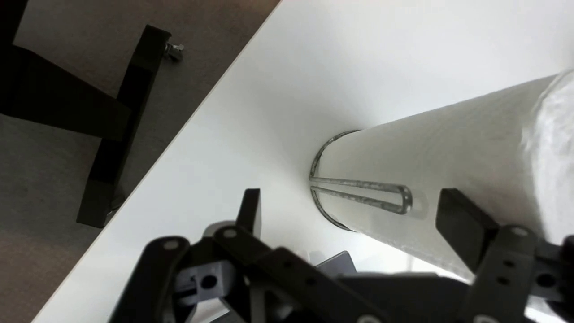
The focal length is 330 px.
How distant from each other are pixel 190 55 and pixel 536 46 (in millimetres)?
989

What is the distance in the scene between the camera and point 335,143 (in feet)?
1.22

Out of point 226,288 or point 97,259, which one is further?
point 97,259

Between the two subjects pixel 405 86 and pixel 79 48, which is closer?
pixel 405 86

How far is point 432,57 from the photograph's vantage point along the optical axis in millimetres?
433

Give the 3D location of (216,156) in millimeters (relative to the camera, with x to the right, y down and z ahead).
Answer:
(-86, -8, 390)

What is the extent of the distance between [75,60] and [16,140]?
31.7cm

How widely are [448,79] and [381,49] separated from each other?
0.10 meters

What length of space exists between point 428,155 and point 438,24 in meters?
0.33

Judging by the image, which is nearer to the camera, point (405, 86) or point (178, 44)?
point (405, 86)

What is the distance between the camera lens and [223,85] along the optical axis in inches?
15.39

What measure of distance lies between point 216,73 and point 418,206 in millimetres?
1077

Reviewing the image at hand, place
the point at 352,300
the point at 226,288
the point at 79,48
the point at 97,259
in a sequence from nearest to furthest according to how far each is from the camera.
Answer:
the point at 352,300, the point at 226,288, the point at 97,259, the point at 79,48

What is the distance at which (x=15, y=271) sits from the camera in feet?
3.46

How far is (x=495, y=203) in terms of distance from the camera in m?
0.13

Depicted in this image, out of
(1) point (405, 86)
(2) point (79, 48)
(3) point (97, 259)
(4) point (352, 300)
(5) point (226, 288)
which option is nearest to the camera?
(4) point (352, 300)

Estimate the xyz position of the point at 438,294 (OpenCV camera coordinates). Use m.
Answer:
(0.040, 0.035, 0.088)

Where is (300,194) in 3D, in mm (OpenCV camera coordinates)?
(14, 38, 406)

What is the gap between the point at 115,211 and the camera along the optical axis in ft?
3.53

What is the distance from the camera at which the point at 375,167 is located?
0.789 feet

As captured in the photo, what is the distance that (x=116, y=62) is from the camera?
1101 mm

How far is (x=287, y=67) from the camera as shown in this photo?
0.40 metres

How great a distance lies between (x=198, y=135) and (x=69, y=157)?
0.93 metres
